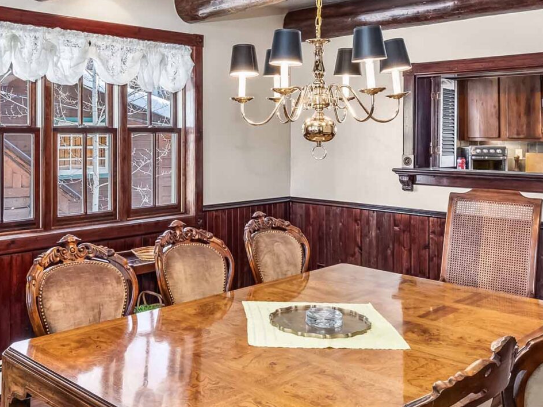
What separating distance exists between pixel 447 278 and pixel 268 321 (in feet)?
4.89

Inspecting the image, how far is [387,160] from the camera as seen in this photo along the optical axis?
4.93m

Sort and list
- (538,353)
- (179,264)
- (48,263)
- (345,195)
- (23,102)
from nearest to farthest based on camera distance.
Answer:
(538,353)
(48,263)
(179,264)
(23,102)
(345,195)

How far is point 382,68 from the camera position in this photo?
8.43 ft

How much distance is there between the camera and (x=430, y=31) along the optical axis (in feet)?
15.2

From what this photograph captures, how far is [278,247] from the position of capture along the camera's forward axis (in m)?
3.57

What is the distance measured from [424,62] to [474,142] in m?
1.04

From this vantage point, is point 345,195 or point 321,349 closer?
point 321,349

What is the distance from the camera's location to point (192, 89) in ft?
15.2

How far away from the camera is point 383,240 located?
4.99m

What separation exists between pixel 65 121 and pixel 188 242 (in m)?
1.39

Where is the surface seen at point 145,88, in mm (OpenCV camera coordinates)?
(-897, -813, 4330)

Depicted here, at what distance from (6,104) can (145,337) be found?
2027 millimetres

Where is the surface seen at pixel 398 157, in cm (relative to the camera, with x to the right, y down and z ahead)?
(91, -37, 486)

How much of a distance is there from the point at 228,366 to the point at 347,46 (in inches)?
130

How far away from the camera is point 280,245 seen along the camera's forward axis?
359 cm

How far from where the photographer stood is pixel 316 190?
5.40 m

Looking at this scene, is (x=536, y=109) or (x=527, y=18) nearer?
(x=527, y=18)

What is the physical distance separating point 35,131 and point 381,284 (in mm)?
2197

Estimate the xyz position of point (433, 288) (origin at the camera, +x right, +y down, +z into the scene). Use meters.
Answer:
(0.75, 0.38, 3.22)

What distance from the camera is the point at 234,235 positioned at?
5.08m

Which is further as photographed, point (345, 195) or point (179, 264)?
point (345, 195)

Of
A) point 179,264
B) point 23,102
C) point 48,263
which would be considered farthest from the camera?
point 23,102
